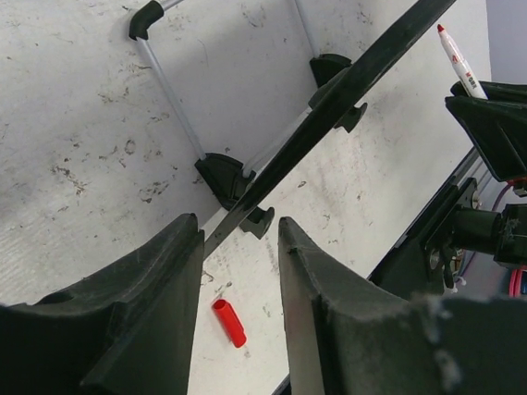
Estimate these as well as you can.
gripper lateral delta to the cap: left 1.2 cm
